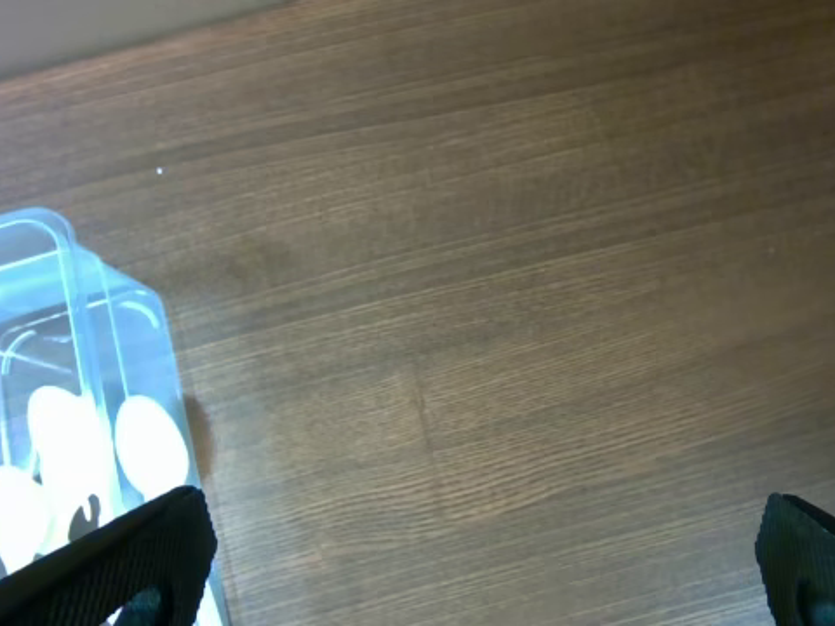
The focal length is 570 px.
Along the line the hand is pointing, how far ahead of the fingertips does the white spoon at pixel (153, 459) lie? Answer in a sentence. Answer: The forward distance from the fingertips along the gripper's axis to the white spoon at pixel (153, 459) is 18.5 cm.
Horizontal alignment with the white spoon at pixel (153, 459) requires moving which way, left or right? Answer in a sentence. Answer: To line up with the white spoon at pixel (153, 459), the gripper must shift left.
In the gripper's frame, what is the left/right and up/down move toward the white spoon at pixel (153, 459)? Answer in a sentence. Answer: The alignment correction needed for the white spoon at pixel (153, 459) in the gripper frame is 19.1 cm to the left and 14.1 cm down.
